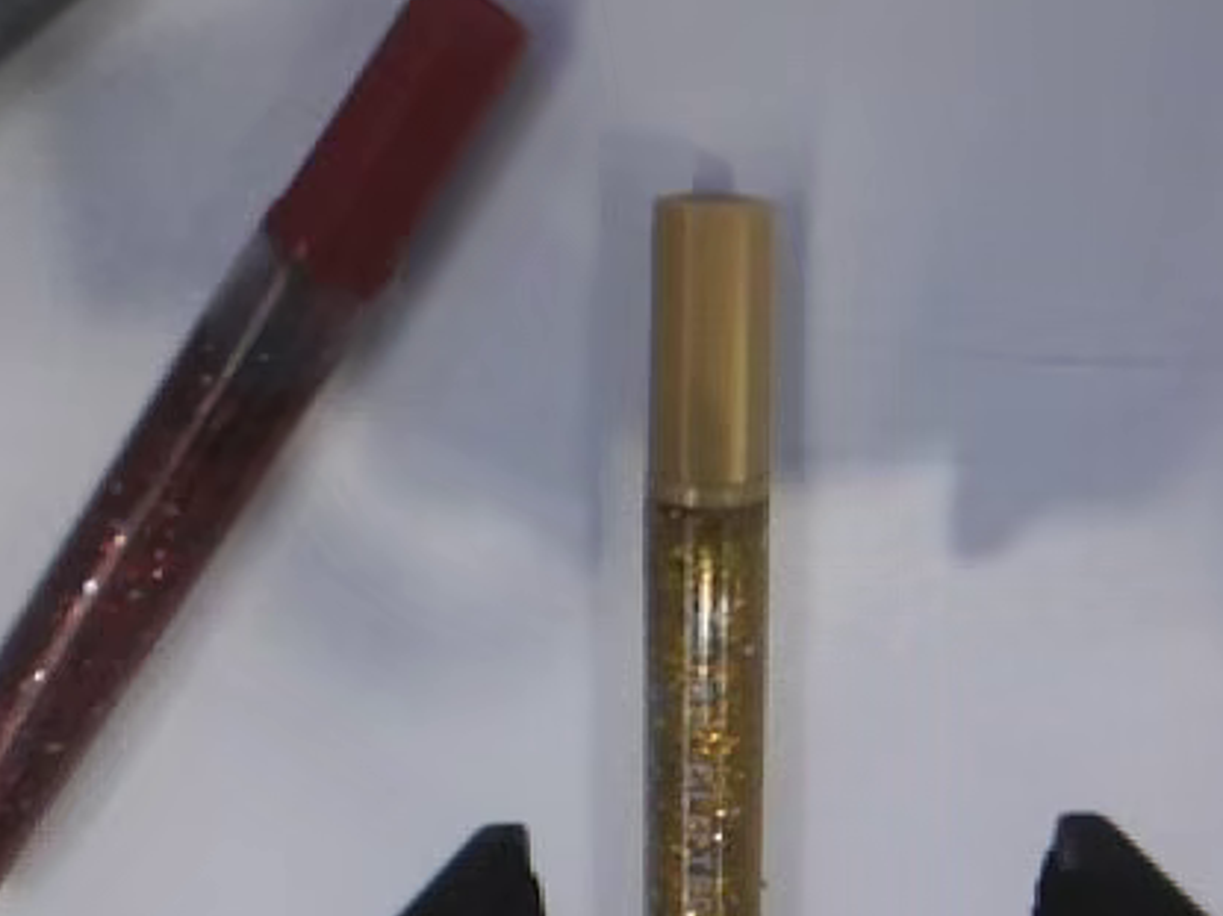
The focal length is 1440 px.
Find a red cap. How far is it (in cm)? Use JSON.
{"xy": [437, 75], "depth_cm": 14.7}
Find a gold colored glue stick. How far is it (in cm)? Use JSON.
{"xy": [711, 393], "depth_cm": 15.4}
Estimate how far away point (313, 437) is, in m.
0.169
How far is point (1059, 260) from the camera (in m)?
0.160
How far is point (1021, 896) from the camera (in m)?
0.185
